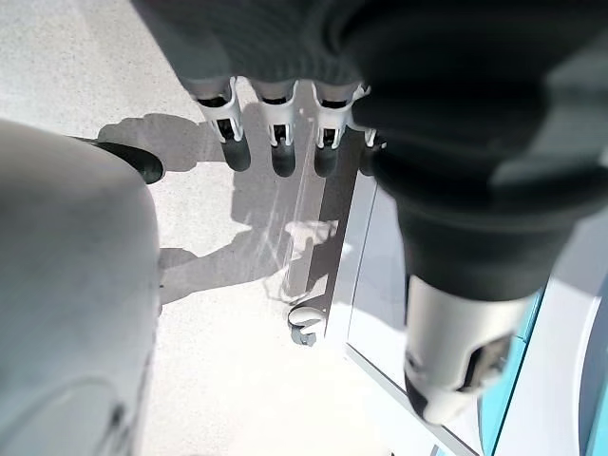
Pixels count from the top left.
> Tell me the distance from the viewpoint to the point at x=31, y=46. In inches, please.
I'd say 19.1 in.
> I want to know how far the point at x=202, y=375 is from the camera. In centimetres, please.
Approximately 74.6 cm.
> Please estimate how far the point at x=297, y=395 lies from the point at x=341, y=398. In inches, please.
That's roughly 6.9 in.
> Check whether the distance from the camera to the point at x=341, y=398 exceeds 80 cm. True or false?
True.
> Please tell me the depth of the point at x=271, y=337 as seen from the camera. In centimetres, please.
That's 81.0 cm.
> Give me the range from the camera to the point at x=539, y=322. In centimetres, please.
34.4 cm.
